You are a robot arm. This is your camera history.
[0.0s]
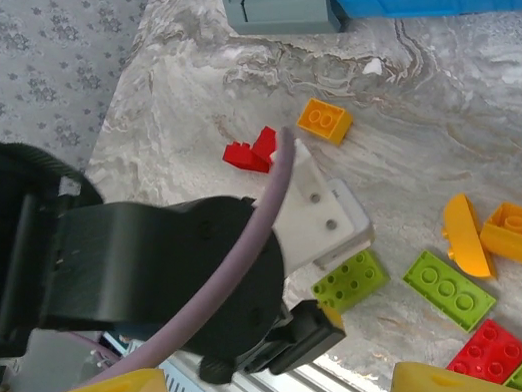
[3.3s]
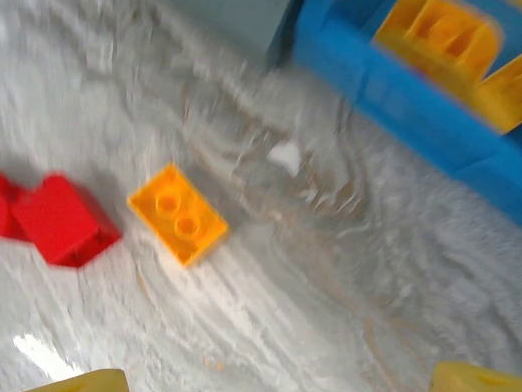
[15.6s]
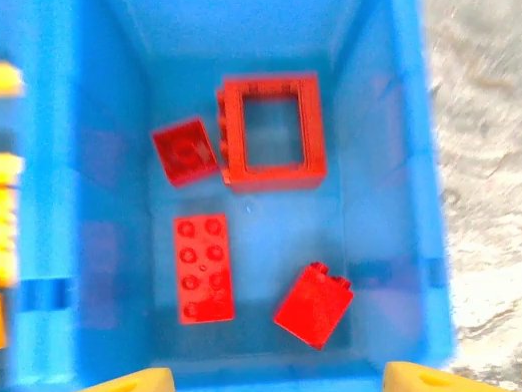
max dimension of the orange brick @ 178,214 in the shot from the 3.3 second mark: 4.9 centimeters
